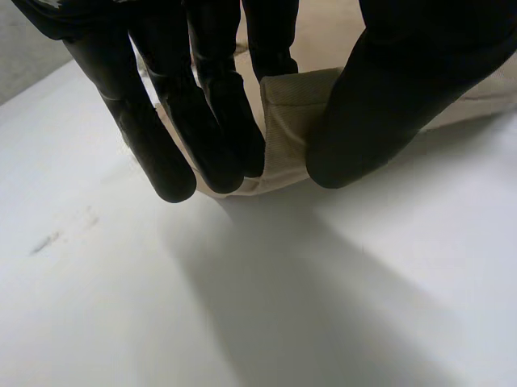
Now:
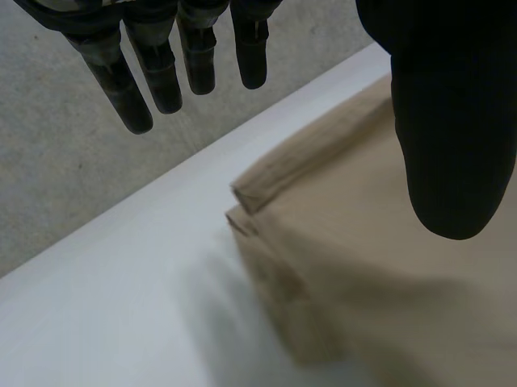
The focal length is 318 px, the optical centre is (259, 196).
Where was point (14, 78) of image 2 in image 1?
out of view
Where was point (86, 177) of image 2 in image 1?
[23, 37]
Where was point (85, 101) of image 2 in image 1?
out of view
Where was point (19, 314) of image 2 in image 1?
out of view
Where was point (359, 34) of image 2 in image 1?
out of view
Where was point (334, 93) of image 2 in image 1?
out of view
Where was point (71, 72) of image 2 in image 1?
out of view
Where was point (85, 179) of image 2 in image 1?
[21, 38]
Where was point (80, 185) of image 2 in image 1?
[18, 45]
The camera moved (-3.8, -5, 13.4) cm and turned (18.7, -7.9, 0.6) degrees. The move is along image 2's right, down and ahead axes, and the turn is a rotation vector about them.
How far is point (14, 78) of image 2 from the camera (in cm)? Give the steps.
Same point in image 1: out of view, so can't triangulate
Depth ≈ 53.6 cm
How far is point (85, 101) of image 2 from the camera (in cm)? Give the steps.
Same point in image 1: out of view, so can't triangulate
Depth ≈ 59.1 cm
